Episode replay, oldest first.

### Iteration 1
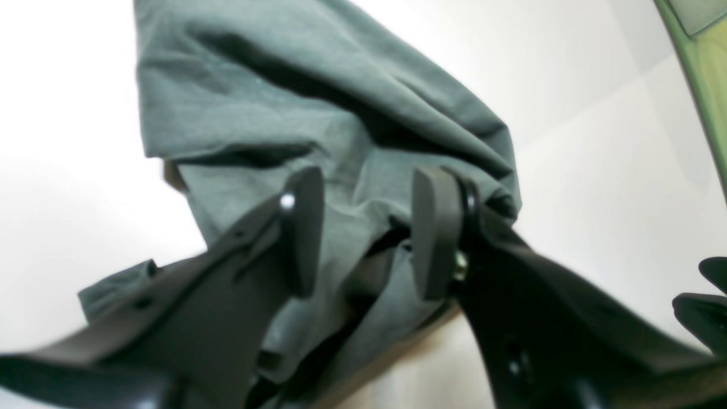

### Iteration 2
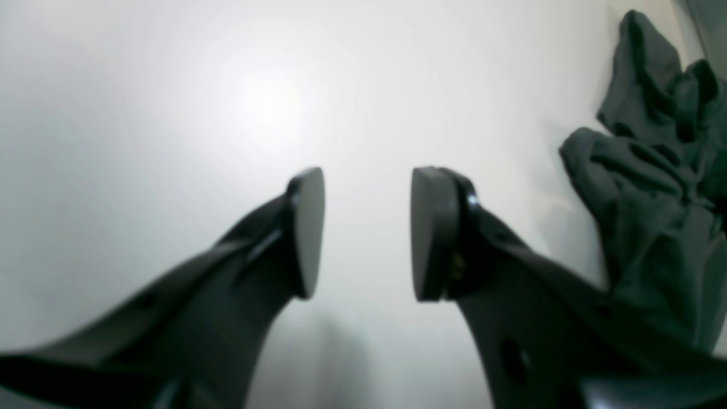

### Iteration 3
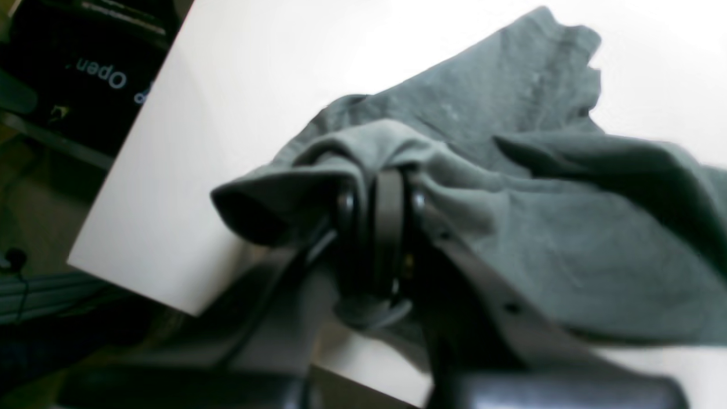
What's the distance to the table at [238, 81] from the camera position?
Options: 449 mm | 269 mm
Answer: 269 mm
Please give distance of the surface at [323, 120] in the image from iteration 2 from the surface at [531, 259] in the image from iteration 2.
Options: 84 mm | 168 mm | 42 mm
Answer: 168 mm
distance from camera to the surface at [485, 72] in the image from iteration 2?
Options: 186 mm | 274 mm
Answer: 274 mm
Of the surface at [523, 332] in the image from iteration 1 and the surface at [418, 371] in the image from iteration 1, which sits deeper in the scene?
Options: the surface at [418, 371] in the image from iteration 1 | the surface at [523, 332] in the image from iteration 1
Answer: the surface at [418, 371] in the image from iteration 1
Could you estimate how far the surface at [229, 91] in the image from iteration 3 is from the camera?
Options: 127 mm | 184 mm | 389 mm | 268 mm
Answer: 268 mm
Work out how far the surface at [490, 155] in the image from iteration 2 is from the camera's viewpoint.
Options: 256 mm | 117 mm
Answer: 256 mm
